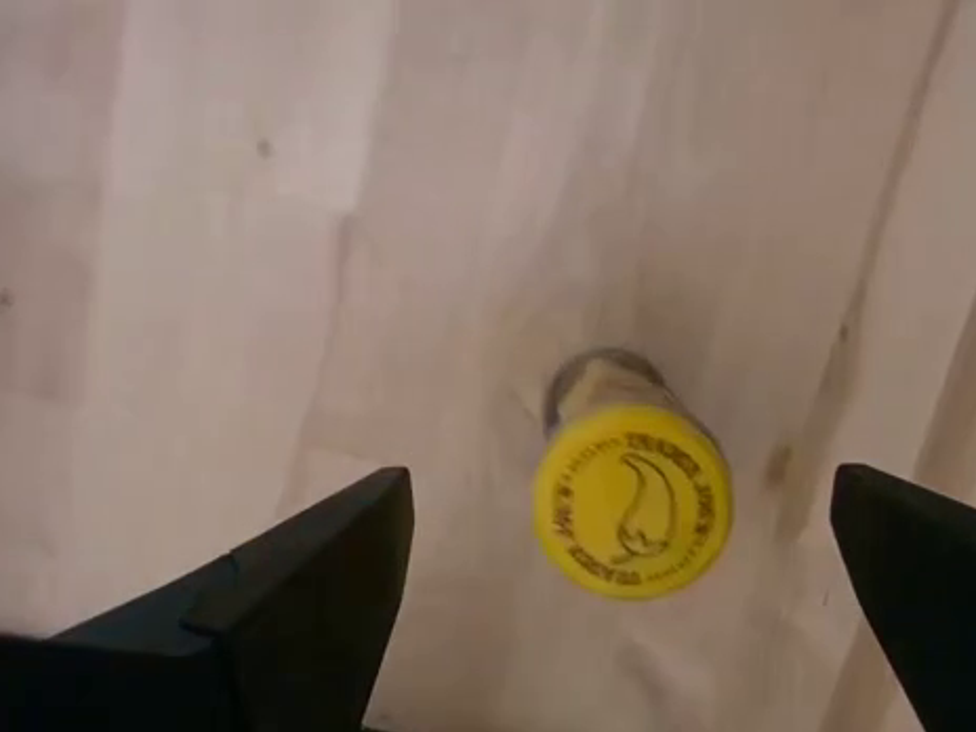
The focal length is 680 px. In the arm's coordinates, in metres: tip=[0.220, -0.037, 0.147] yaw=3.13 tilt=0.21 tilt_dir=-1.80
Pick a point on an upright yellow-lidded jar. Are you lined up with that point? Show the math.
Upright yellow-lidded jar: pixel (634, 505)
Spot straight below the gripper: (587, 438)
Offset right in the image ≈ 0.011 m
Offset up in the image ≈ -0.016 m
Image right, in the arm's axes = (cos(yaw), sin(yaw)) = (cos(3.13), sin(3.13)) = (-1.000, 0.012)
Image up, in the arm's axes = (-sin(yaw), cos(yaw)) = (-0.012, -1.000)
Move = offset right * image right + offset up * image up = 0.011 * (-1.000, 0.012) + (-0.016) * (-0.012, -1.000) = (-0.011, 0.016) m
Goal = tip + move = (0.220, -0.037) + (-0.011, 0.016) = (0.209, -0.021) m
Length of the move = sqrt((-0.011)^2 + 0.016^2) = 0.019 m
Lined up (within 0.02 m)? 0.019 < 0.02, so yes
